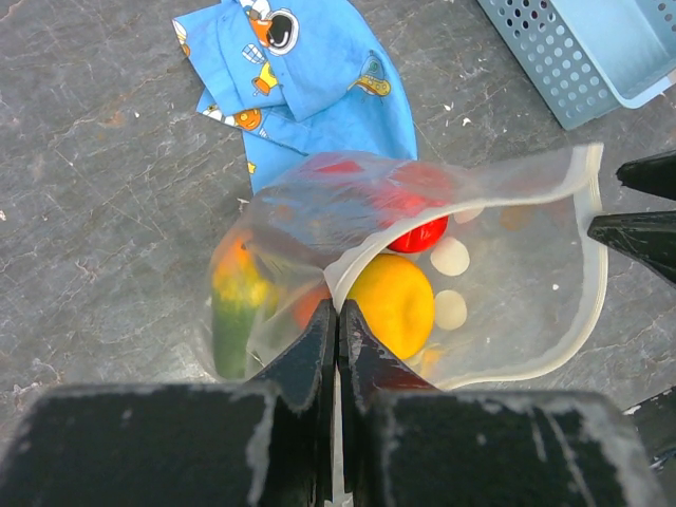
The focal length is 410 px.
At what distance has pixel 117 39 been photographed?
38.5 centimetres

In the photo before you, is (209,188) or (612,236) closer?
(612,236)

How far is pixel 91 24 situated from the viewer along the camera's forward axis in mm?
383

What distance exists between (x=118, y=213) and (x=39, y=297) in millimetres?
96

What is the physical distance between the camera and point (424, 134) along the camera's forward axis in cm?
43.2

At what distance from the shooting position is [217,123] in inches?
15.51

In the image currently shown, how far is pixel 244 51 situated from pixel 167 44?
0.263ft

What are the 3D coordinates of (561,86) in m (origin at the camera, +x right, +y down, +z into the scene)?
(0.227, -0.175, 0.427)

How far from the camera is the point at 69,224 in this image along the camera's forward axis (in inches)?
14.19

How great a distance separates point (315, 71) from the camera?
37.8cm

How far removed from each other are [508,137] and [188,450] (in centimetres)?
48.2

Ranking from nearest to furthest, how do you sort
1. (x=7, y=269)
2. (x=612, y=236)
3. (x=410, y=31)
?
(x=612, y=236) → (x=7, y=269) → (x=410, y=31)

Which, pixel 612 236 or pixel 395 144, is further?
pixel 395 144

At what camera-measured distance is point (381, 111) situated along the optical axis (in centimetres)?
39.8

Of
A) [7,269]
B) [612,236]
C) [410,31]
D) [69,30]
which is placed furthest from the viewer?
[410,31]

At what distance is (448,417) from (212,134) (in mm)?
404

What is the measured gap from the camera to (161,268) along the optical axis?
0.37 m

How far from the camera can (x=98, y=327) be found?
0.36 meters

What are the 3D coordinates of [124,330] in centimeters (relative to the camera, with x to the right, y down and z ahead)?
(-19.3, 6.8, 35.9)

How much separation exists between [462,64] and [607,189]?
0.22 m

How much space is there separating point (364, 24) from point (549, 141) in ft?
0.80

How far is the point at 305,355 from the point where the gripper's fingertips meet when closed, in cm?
5.7

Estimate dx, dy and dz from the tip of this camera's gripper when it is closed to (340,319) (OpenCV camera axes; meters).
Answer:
(0.001, 0.001, -0.024)

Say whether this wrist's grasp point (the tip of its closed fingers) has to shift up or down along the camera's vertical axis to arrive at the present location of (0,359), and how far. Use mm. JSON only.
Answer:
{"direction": "down", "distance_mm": 70}

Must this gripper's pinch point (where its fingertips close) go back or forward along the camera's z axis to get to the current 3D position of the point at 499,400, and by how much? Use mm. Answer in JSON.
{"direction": "back", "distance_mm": 116}

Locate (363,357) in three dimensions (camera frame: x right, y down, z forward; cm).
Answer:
(0.4, 2.3, 9.1)
